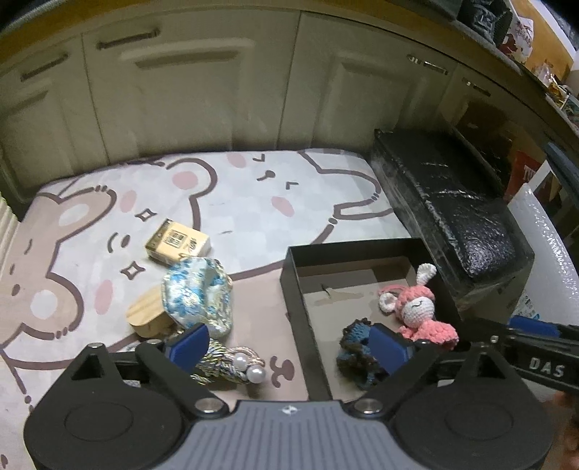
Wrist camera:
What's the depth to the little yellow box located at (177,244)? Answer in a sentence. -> In this image, the depth of the little yellow box located at (177,244) is roughly 13.0 inches.
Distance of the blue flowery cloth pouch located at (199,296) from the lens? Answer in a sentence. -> Along the camera's viewing axis, the blue flowery cloth pouch located at (199,296) is 10.3 inches out.
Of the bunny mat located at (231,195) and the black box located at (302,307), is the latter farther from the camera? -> Nope.
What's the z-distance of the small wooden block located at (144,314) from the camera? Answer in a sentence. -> The distance from the camera to the small wooden block located at (144,314) comes out to 10.5 inches.
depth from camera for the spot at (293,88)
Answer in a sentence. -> From where the picture was taken, the spot at (293,88) is about 16.2 inches away.
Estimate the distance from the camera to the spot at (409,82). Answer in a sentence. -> Measured from the camera, the spot at (409,82) is 16.5 inches away.
